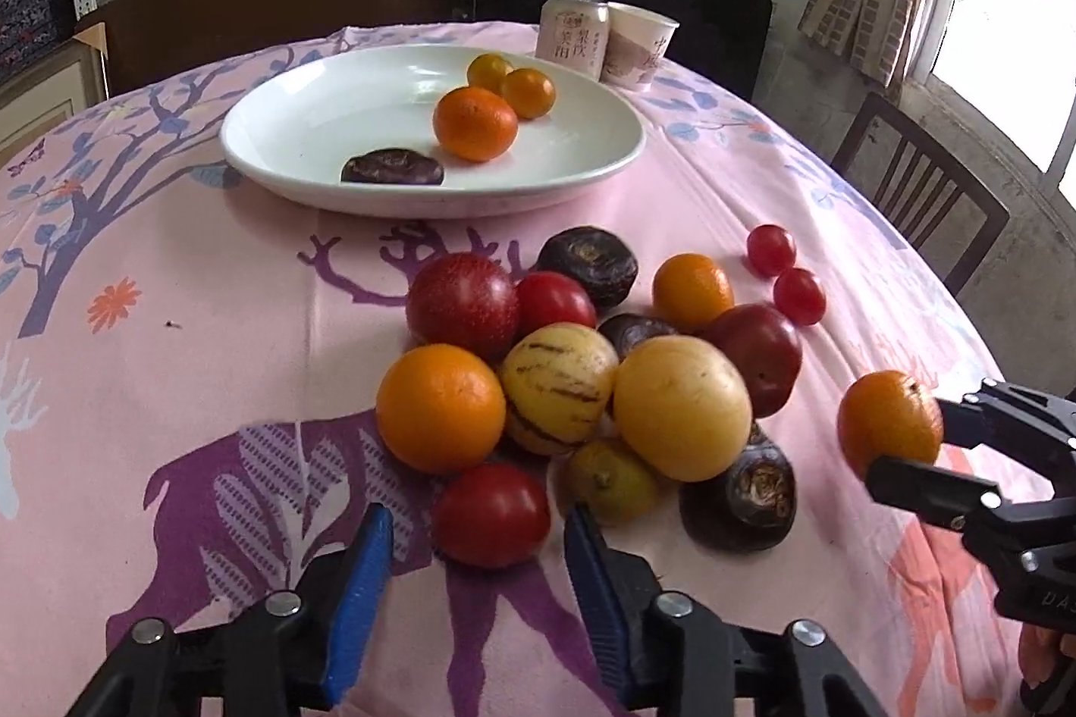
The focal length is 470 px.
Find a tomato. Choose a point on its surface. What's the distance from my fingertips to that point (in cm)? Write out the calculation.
Where the fingertips would meet: at (475, 523), depth ≈ 13.1 cm
Tomato: at (492, 515), depth ≈ 11.6 cm
Ahead = object depth − fingertip depth = 11.6 − 13.1 = -1.5 cm
Right of the fingertips ≈ 0.4 cm
Down from the fingertips ≈ -0.6 cm
Total distance = √(ahead² + right² + down²) = √((-1.5)² + 0.4² + (-0.6)²) = 1.7 cm
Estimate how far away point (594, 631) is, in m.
0.09
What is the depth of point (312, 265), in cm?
18.8
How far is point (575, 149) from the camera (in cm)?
25.9
